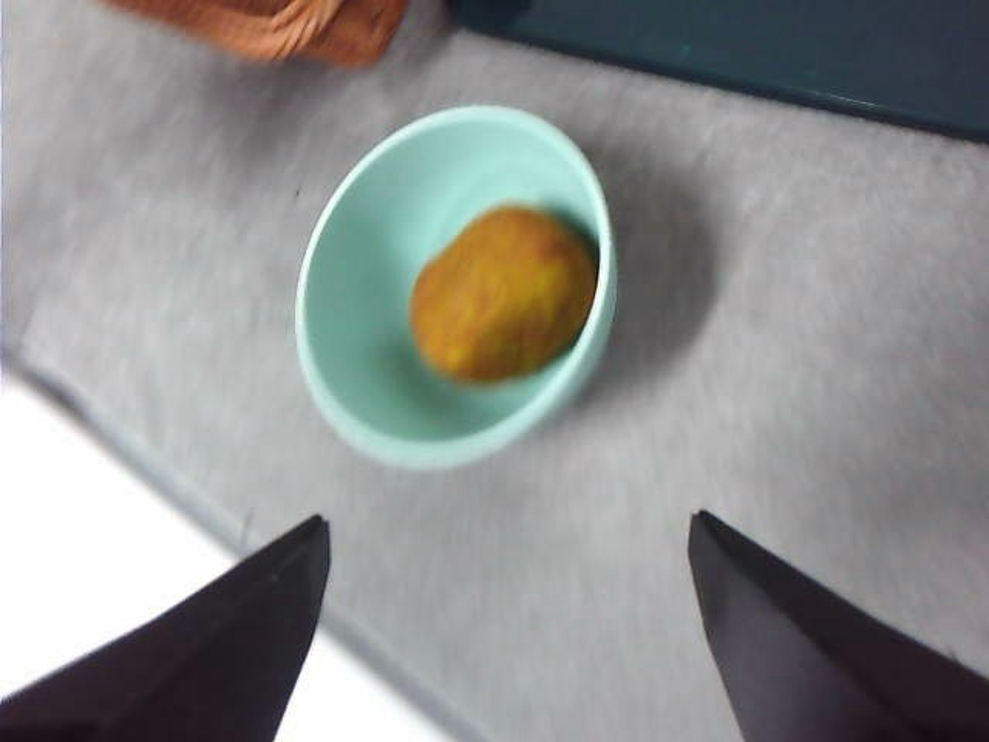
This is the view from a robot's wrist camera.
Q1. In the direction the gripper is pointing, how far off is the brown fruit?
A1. 0.123 m.

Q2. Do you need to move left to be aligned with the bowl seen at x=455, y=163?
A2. yes

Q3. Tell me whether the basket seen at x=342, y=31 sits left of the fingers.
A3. yes

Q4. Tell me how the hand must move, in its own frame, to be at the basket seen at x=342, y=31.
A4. Left 0.071 m, up 0.098 m, forward 0.229 m.

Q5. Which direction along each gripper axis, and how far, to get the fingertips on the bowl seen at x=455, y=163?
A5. Left 0.020 m, up 0.049 m, forward 0.173 m.

